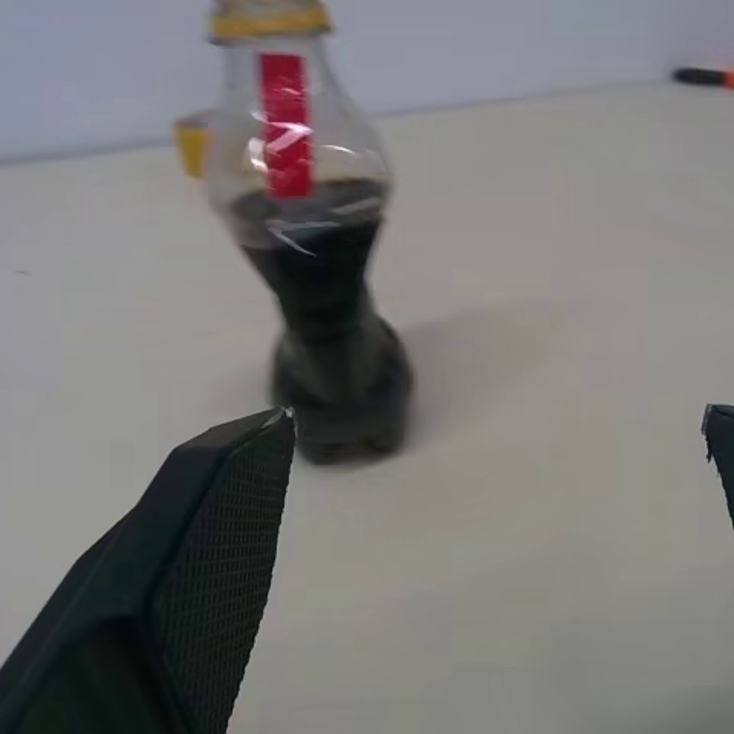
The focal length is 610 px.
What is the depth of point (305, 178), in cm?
17.4
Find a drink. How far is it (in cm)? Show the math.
Pixel: (320, 274)
Endpoints: (242, 249), (388, 195)
Size in pixels = √((388 - 242)² + (249 - 195)²) = 156 px
True size ≈ 4.7 cm
Depth = focal length · true size / size in pixels = 610 · 4.7 / 156 = 18.4 cm
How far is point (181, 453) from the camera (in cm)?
7.5
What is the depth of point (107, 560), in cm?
6.0
